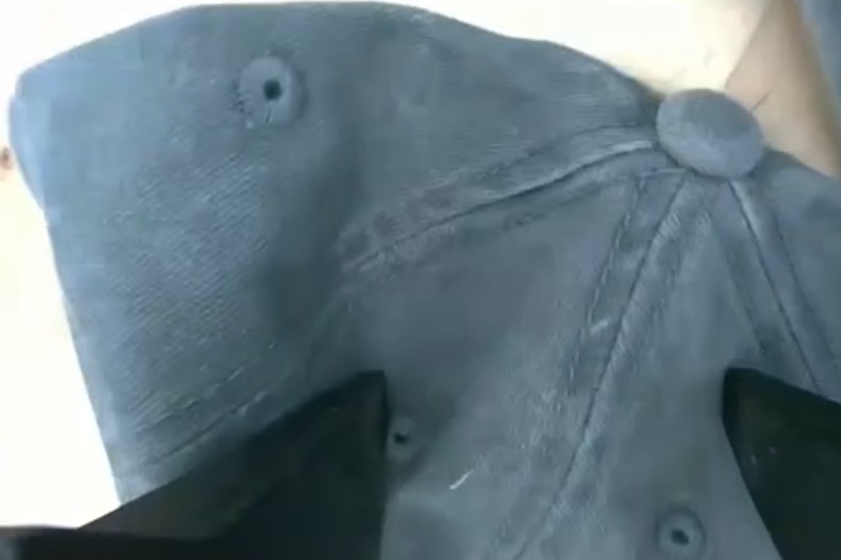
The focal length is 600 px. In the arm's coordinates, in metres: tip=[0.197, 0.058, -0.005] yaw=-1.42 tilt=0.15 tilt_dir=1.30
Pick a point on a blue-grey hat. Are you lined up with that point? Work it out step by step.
Blue-grey hat: at (507, 296)
Spot straight below the gripper: (548, 387)
Offset right in the picture ≈ -0.007 m
Offset up in the picture ≈ 0.019 m
Picture right, in the arm's axes = (cos(yaw), sin(yaw)) = (cos(-1.42), sin(-1.42)) = (0.150, -0.989)
Picture up, in the arm's axes = (-sin(yaw), cos(yaw)) = (0.989, 0.150)
Move = offset right × picture right + offset up × picture up = -0.007 × (0.150, -0.989) + 0.019 × (0.989, 0.150) = (0.018, 0.010) m
Target = tip + move = (0.197, 0.058) + (0.018, 0.010) = (0.215, 0.068) m
Distance to move = √(0.018² + 0.010²) = 0.021 m
Lined up (within 0.02 m)? 0.021 ≥ 0.02, so no
